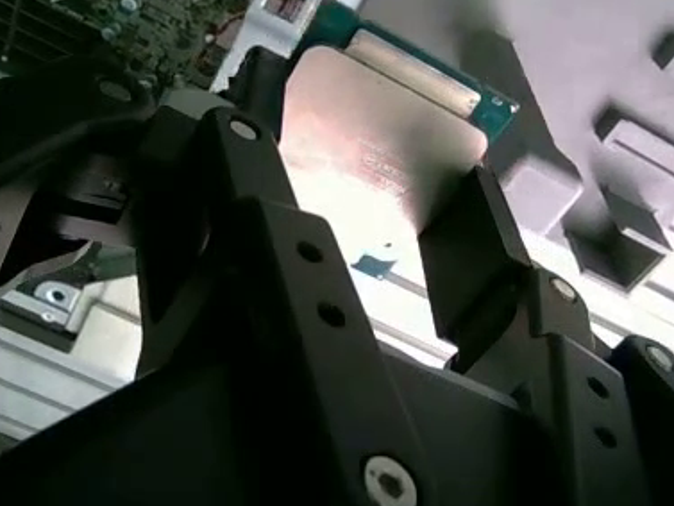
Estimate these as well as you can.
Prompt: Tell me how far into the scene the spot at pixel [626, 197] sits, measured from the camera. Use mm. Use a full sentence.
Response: The distance between the lens and the spot at pixel [626, 197] is 410mm.

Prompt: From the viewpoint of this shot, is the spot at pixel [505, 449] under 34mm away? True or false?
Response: False.

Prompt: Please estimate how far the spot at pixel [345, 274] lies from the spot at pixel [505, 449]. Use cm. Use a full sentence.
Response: Between the spot at pixel [345, 274] and the spot at pixel [505, 449], the distance is 2.7cm.

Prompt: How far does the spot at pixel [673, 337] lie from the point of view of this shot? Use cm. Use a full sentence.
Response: The spot at pixel [673, 337] is at a depth of 47.7cm.

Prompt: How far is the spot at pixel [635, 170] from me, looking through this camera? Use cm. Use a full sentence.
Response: From the lens, the spot at pixel [635, 170] is about 39.9cm away.

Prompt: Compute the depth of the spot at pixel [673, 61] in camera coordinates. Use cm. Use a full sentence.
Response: From where the picture was taken, the spot at pixel [673, 61] is about 34.8cm away.

